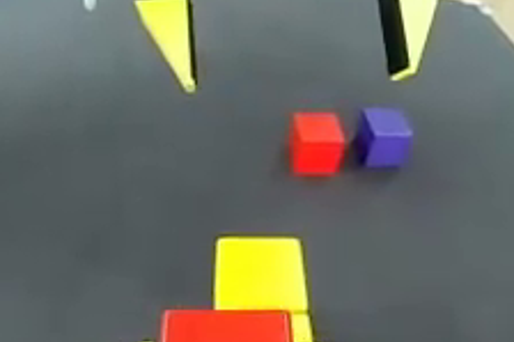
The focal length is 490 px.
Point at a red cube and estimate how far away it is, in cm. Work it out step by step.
Position in the image: (317, 143)
Edges: (318, 113), (318, 175)
Span in the image = 175 - 113 = 62 px
Actual span: about 4.2 cm
Depth = focal length * actual span / span in the image = 490 * 4.2 / 62 = 33.2 cm
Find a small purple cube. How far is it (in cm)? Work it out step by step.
Position in the image: (384, 134)
Edges: (384, 109), (384, 166)
Span in the image = 166 - 109 = 57 px
Actual span: about 4.1 cm
Depth = focal length * actual span / span in the image = 490 * 4.1 / 57 = 35.2 cm
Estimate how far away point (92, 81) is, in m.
0.388
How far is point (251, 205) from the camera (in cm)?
30.3
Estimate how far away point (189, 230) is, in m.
0.285
